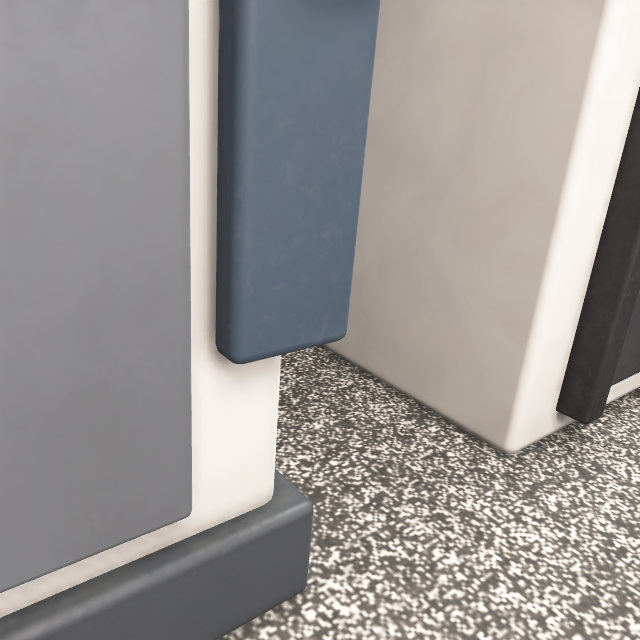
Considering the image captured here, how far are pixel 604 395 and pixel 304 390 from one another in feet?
3.01

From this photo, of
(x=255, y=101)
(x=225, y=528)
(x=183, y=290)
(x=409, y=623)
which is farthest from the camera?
(x=409, y=623)

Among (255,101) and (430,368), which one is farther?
(430,368)

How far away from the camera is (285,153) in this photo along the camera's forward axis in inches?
28.75

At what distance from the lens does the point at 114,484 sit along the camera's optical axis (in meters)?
0.76

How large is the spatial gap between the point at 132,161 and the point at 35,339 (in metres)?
0.23

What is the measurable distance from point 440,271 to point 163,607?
1.17 m

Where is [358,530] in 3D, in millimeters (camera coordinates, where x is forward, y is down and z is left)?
(1302, 486, -89)

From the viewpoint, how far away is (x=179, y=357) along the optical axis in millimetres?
757

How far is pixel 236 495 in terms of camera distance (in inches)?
38.61

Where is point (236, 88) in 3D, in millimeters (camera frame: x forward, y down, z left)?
(673, -276, 100)

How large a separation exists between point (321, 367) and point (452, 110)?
0.99 meters

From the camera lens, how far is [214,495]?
0.95 m

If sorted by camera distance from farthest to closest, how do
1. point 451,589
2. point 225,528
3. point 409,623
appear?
point 451,589, point 409,623, point 225,528

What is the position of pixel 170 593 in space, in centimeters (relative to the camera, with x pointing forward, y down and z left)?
(89.2, 43.2, 23.6)

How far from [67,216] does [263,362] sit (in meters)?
0.40

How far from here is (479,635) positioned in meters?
1.06

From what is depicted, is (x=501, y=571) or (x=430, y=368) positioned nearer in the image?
(x=501, y=571)

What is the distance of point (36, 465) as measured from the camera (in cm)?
68.3

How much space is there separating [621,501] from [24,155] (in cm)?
155.6

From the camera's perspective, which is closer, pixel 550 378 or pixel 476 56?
pixel 476 56

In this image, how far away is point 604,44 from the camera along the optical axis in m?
1.24

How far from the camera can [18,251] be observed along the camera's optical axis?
1.942 feet
